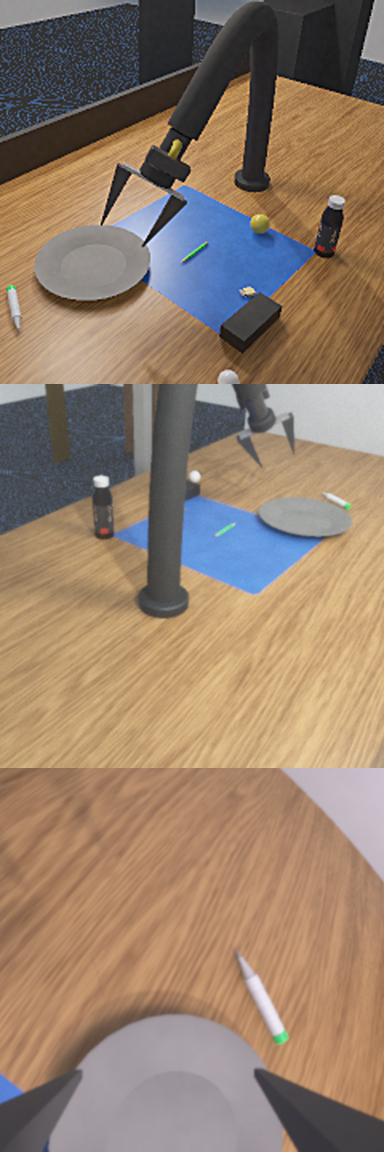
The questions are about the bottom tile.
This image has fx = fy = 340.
In the gripper's own frame, what's the up/down move from the current aim to the plate at [167, 1115]?
Down: 8.0 cm
What advance is still needed to bring the fingertips level with the plate at [167, 1115]?
~11.9 cm
